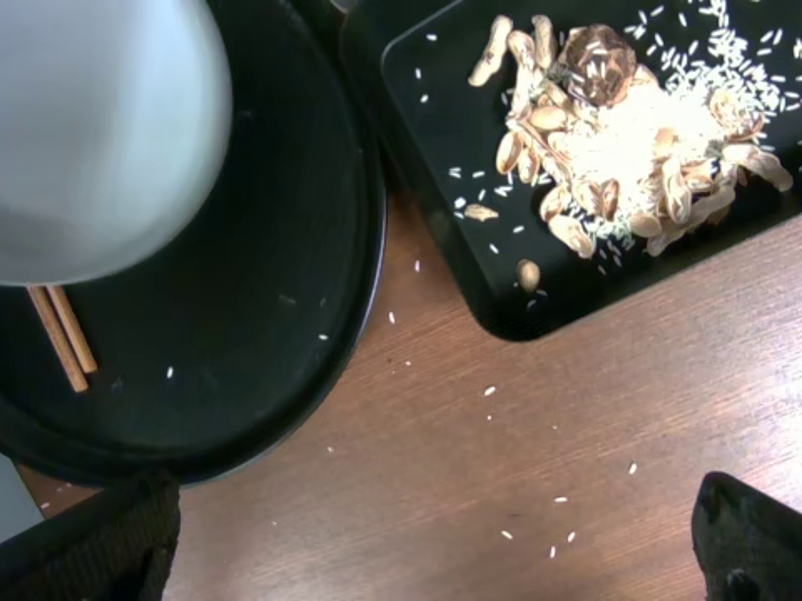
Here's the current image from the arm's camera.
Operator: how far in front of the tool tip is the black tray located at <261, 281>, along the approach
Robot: 0.230 m along the approach axis.
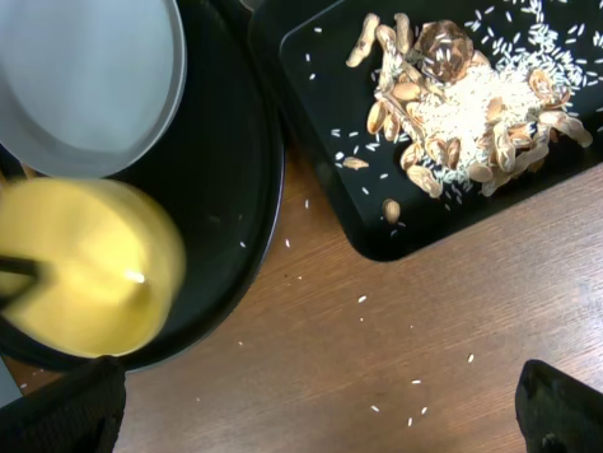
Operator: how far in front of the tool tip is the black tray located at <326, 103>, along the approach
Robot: 0.239 m along the approach axis.
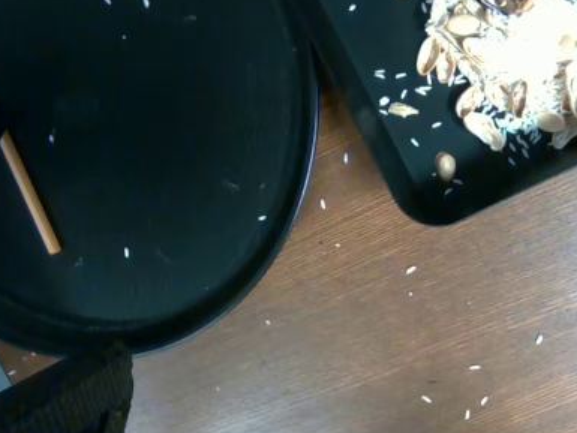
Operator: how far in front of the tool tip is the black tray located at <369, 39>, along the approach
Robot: 0.239 m along the approach axis.
